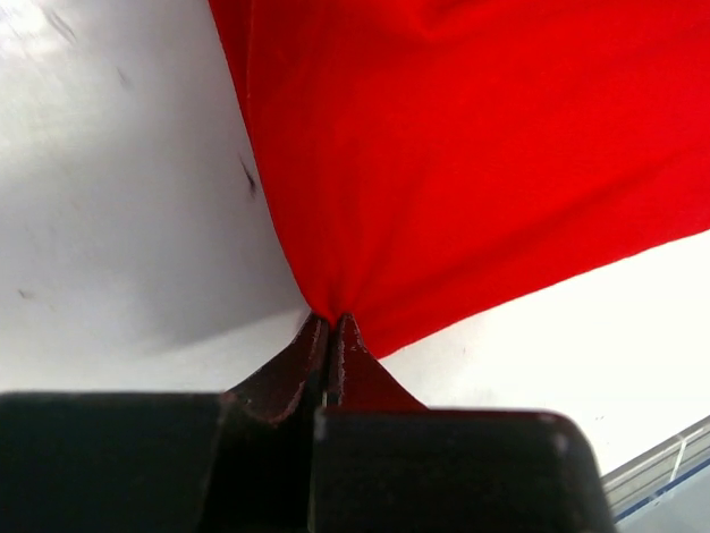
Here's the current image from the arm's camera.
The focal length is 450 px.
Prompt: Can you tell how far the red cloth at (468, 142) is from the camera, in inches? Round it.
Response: 6 in.

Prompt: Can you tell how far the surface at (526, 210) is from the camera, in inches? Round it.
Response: 7 in.

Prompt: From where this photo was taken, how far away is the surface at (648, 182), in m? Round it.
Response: 0.19 m.

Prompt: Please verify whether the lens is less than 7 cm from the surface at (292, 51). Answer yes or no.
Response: No.

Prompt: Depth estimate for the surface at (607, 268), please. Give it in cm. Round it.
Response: 22 cm.

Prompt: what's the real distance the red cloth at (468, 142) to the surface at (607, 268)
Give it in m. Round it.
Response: 0.12 m.

